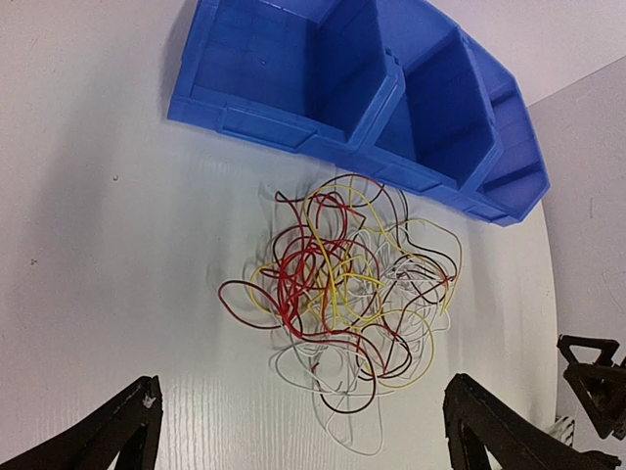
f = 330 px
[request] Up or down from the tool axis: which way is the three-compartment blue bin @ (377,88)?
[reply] For pointing at the three-compartment blue bin @ (377,88), the required vertical shift in the tool frame is up.
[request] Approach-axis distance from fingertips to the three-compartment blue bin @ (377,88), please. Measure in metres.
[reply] The three-compartment blue bin @ (377,88) is 0.198 m ahead.
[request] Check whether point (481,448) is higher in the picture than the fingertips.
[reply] No.
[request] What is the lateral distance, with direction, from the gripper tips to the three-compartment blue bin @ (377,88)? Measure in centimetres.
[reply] My estimate is 5.6 cm right.
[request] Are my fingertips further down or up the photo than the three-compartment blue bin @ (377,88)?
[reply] In the photo, the fingertips appear further down.
